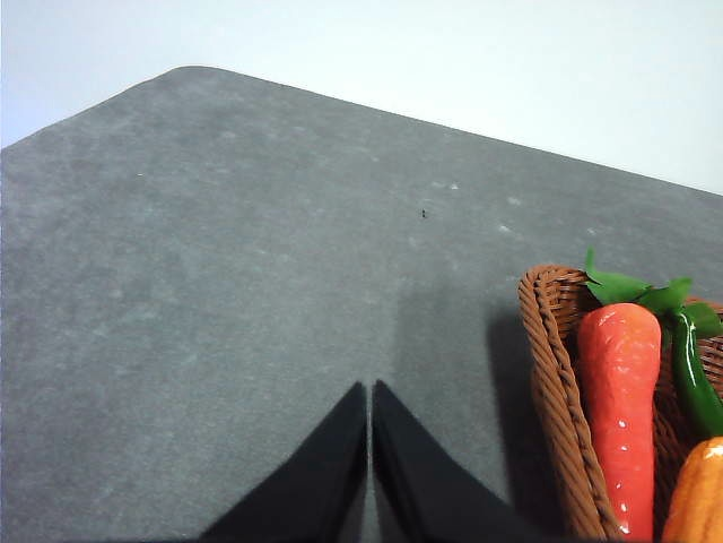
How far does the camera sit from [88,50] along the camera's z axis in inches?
28.42

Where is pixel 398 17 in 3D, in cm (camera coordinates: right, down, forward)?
(2.8, -32.0, 65.2)

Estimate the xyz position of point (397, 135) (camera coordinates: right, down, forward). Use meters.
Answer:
(0.027, -0.173, 0.656)

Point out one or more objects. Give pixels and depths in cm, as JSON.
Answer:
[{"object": "basket", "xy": [554, 375], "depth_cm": 22.9}]

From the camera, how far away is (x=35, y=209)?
1.168ft

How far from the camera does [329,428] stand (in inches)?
3.97

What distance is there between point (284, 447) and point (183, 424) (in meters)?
0.049

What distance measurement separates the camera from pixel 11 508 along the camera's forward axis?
19.7 cm

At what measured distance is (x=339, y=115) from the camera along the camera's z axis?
668 millimetres

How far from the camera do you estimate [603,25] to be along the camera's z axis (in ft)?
2.073

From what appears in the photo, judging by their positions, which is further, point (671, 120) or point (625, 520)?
point (671, 120)

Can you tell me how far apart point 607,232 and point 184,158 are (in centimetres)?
42.6

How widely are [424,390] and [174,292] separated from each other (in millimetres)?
164

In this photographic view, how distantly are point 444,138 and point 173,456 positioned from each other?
55.2cm

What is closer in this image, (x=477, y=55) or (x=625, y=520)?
(x=625, y=520)

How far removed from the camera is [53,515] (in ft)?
0.654

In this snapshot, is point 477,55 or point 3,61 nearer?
point 477,55

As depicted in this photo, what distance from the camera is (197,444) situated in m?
0.239
